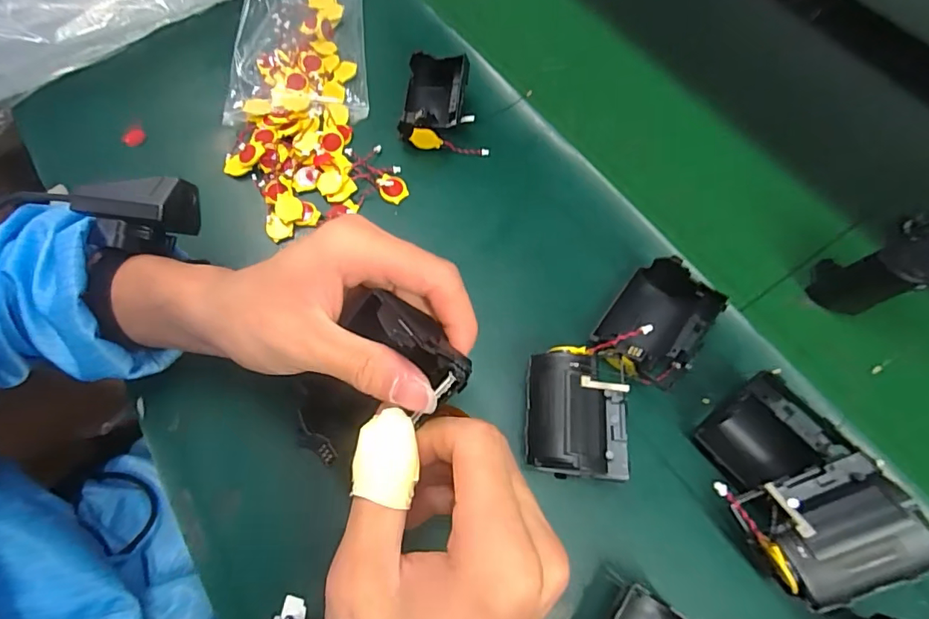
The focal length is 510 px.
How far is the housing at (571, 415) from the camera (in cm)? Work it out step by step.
Edge pixels: (574, 353), (574, 476)
Physical size ≈ 7.1 cm
Apparent size = 476 - 353 = 123 px
Distance from the camera = focal length · physical size / apparent size = 510 · 7.1 / 123 = 29.4 cm
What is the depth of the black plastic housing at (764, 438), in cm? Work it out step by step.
Edge pixels: (759, 371), (838, 459)
Physical size ≈ 6.7 cm
Apparent size = √((838 - 759)² + (459 - 371)²) = 118 px
Distance from the camera = focal length · physical size / apparent size = 510 · 6.7 / 118 = 29.0 cm
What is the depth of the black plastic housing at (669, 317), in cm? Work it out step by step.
Edge pixels: (680, 259), (609, 360)
Physical size ≈ 7.6 cm
Apparent size = √((680 - 609)² + (360 - 259)²) = 123 px
Distance from the camera = focal length · physical size / apparent size = 510 · 7.6 / 123 = 31.5 cm
